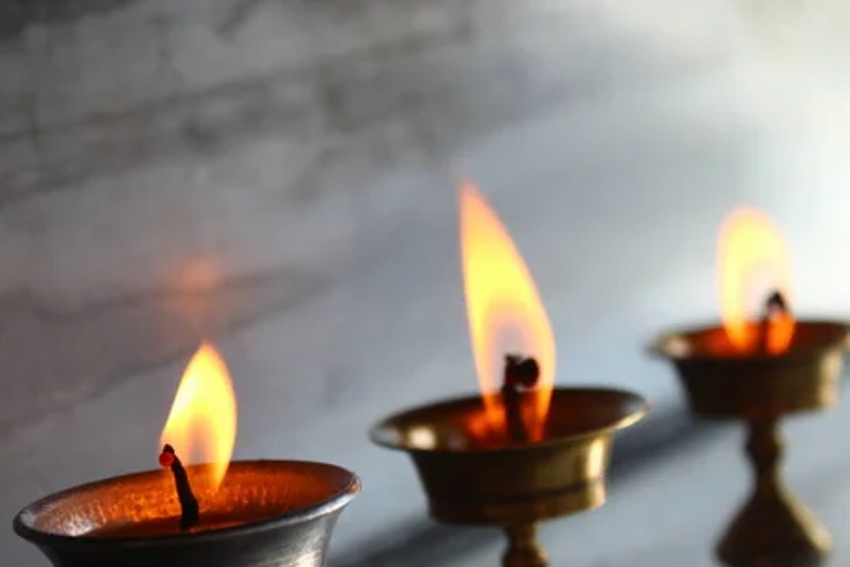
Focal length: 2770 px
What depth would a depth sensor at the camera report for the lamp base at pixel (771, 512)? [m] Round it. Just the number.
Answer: 0.69
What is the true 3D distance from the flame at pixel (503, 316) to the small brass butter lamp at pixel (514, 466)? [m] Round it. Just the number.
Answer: 0.07
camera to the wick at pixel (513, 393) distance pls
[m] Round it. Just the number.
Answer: 0.60
